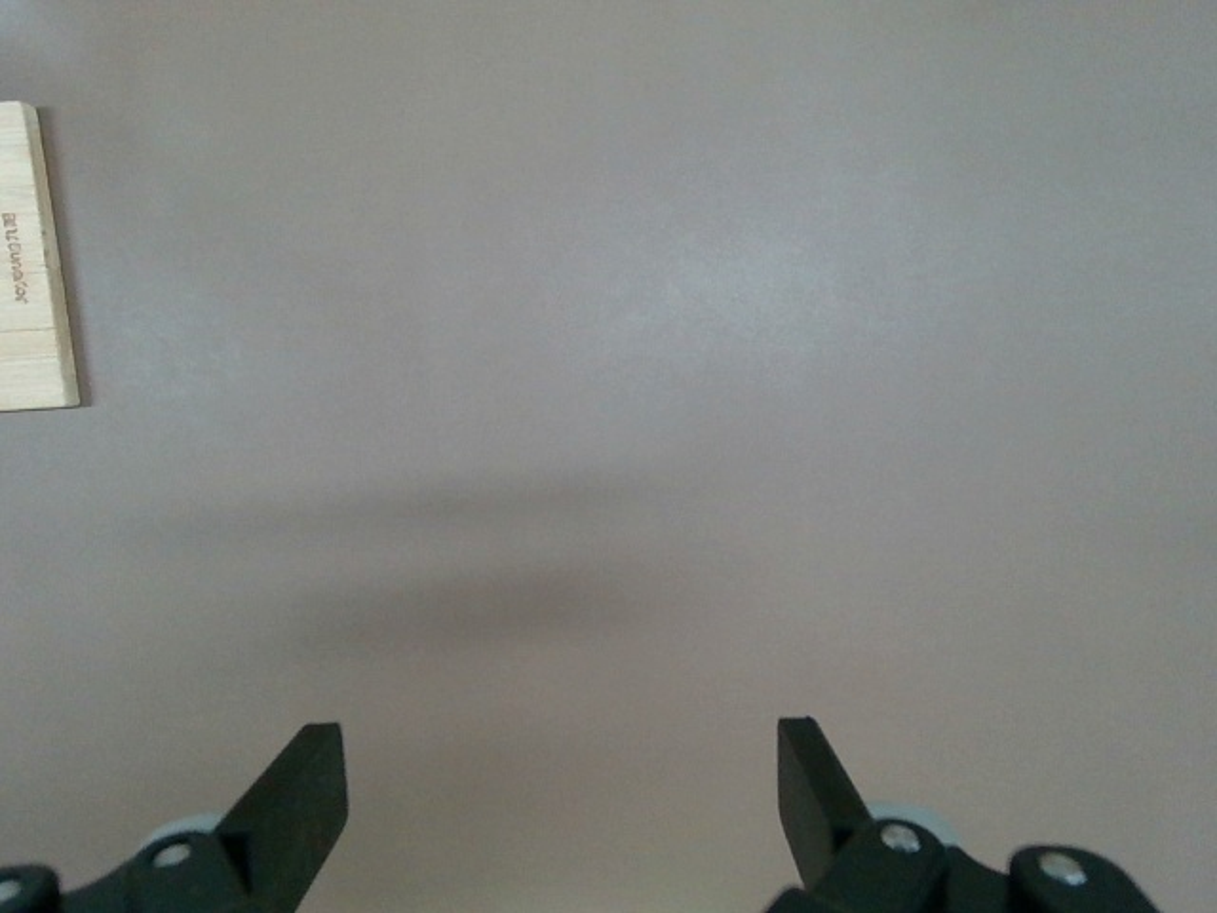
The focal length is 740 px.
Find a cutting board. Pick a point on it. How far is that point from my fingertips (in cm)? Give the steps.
Where the fingertips would meet: at (564, 727), depth ≈ 16.4 cm
Cutting board: at (33, 259), depth ≈ 58.4 cm
Ahead = object depth − fingertip depth = 58.4 − 16.4 = 42.0 cm
Right of the fingertips ≈ -45.4 cm
Down from the fingertips ≈ -22.0 cm
Distance = √(ahead² + right² + down²) = √(42.0² + (-45.4)² + (-22.0)²) = 65.6 cm
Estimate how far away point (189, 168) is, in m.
0.585
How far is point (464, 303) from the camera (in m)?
0.591
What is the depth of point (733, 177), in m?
0.574
